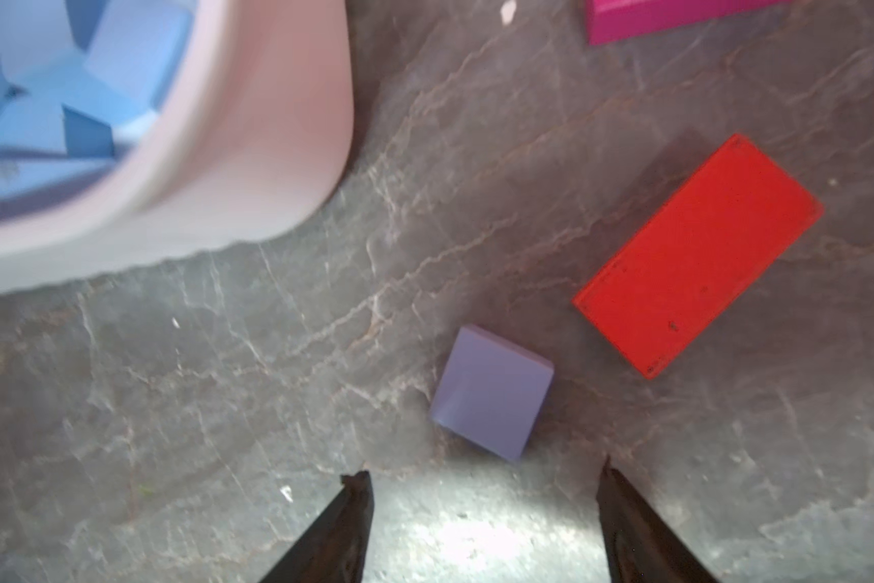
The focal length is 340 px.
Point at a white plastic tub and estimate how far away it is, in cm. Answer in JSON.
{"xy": [235, 164], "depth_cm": 7.8}
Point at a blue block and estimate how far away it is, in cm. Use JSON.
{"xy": [493, 387], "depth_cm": 10.2}
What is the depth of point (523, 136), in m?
0.116
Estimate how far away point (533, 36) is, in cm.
11.5
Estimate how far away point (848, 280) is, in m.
0.099
